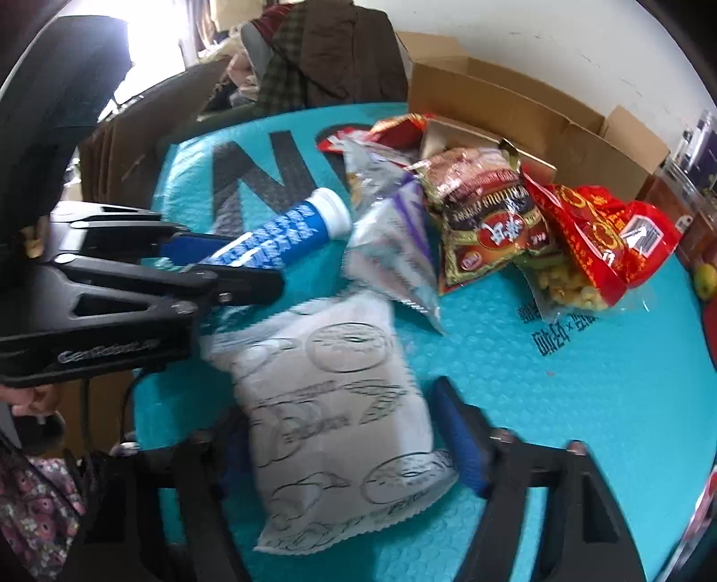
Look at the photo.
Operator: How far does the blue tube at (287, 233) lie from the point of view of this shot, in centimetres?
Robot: 13.5 centimetres
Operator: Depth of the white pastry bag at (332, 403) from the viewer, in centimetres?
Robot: 8.1 centimetres
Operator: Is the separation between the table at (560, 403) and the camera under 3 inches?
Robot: no
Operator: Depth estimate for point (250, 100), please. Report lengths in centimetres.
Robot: 106.7 centimetres
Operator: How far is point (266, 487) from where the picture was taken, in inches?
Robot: 2.8 inches
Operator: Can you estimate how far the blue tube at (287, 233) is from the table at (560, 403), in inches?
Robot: 6.7 inches
